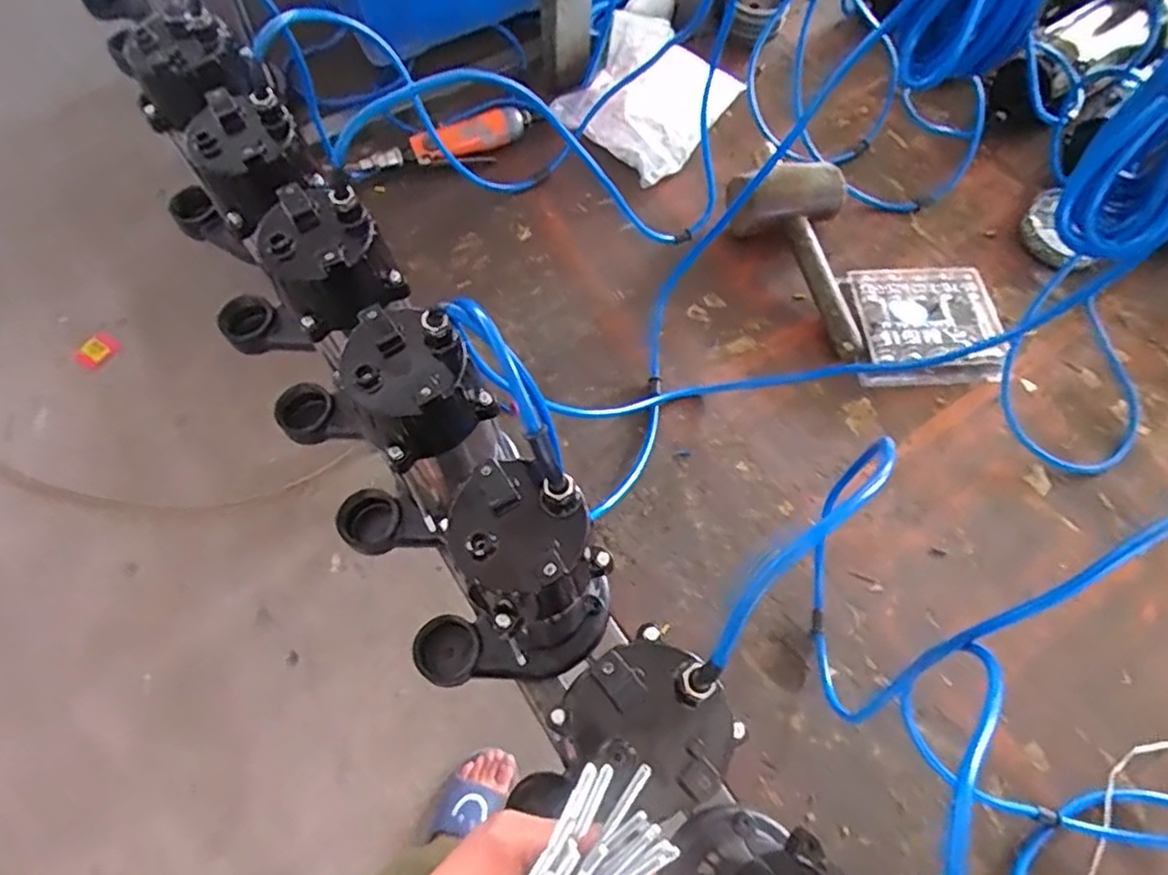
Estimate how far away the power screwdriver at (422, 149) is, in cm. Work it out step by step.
Opposite edges: (353, 176), (531, 119)
True size across the line of sight ≈ 23.4 cm
Size in pixels = √((531 − 353)² + (176 − 119)²) = 187 px
Focal length ≈ 670 px
Distance from the camera = focal length × true size / size in pixels = 670 × 23.4 / 187 = 83.8 cm
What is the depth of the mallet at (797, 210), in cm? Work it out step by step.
Opposite edges: (818, 162), (842, 361)
True size across the line of sight ≈ 22.9 cm
Size in pixels = √((842 − 818)² + (361 − 162)²) = 200 px
Distance from the camera = focal length × true size / size in pixels = 670 × 22.9 / 200 = 76.7 cm
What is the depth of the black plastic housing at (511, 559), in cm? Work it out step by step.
Opposite edges: (516, 459), (516, 680)
True size across the line of sight ≈ 16.1 cm
Size in pixels = 680 − 459 = 221 px
Distance from the camera = focal length × true size / size in pixels = 670 × 16.1 / 221 = 48.8 cm
